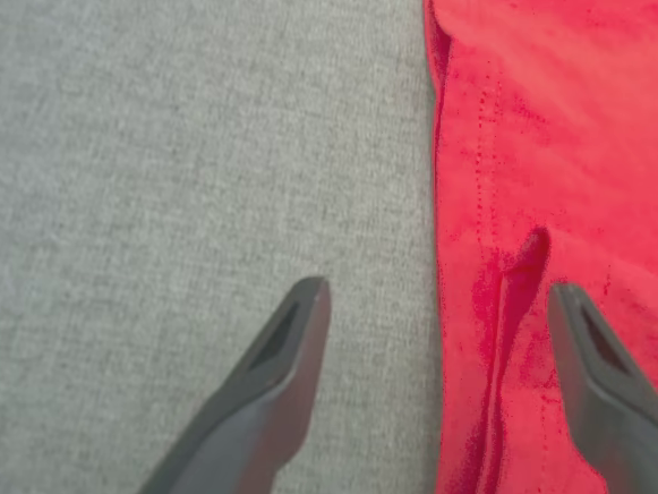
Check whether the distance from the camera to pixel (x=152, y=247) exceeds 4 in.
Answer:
Yes.
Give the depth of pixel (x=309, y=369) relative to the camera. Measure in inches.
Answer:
~3.5 in.
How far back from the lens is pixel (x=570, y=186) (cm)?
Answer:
~15.5 cm.
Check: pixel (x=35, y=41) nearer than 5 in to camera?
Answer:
No.
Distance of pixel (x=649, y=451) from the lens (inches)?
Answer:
~2.5 in.
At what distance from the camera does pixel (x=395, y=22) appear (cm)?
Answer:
~17.9 cm.
